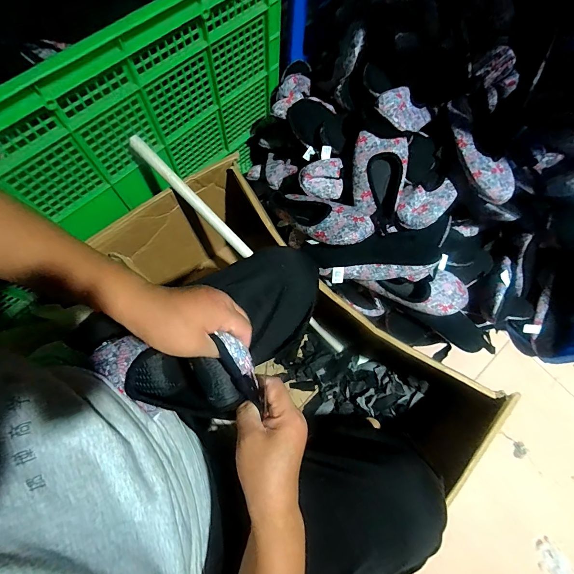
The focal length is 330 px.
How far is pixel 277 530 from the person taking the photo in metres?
0.280

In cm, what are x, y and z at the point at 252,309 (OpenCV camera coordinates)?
(-4.8, 3.2, 46.3)

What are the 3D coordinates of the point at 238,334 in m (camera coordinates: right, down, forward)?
(-0.050, 0.049, 0.335)

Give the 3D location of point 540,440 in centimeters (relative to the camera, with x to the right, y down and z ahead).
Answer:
(64.9, 39.1, 83.7)

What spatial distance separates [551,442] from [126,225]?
1.136 meters

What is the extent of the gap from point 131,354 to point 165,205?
41.5 cm

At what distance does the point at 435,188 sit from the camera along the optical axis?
694 mm

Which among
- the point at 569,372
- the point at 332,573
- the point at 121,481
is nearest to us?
the point at 121,481

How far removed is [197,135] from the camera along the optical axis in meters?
0.757

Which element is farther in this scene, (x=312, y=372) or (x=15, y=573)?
(x=312, y=372)

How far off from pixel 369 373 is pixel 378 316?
0.142 metres

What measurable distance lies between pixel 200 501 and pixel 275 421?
15.9cm

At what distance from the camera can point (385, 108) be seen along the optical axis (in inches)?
24.17

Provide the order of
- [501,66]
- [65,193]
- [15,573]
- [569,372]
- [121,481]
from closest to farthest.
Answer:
[15,573] → [121,481] → [65,193] → [501,66] → [569,372]

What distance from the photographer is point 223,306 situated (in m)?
0.320

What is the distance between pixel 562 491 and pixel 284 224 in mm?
917

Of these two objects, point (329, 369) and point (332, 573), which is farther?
point (329, 369)

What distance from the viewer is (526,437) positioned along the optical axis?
832 millimetres

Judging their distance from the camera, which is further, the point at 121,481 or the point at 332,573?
the point at 332,573

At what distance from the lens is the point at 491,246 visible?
808 millimetres

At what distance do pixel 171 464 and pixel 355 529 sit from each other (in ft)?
0.705

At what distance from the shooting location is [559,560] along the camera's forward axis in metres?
0.738

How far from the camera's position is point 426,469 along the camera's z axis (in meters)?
0.387
